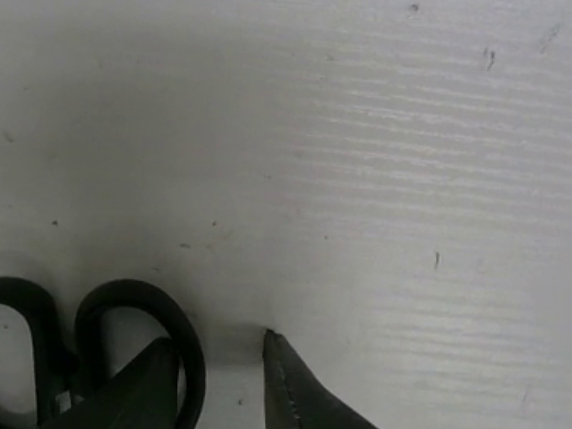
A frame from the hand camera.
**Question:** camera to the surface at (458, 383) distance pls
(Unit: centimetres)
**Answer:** Estimated at 15.3 centimetres.

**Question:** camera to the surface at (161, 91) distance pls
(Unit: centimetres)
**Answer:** Estimated at 12.7 centimetres.

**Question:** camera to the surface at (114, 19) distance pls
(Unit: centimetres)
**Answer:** Estimated at 12.3 centimetres.

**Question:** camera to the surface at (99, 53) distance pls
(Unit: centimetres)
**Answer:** Estimated at 12.4 centimetres.

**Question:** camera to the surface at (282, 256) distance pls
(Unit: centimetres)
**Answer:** Estimated at 14.0 centimetres.

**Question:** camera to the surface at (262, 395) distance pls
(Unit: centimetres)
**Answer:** Estimated at 15.1 centimetres.

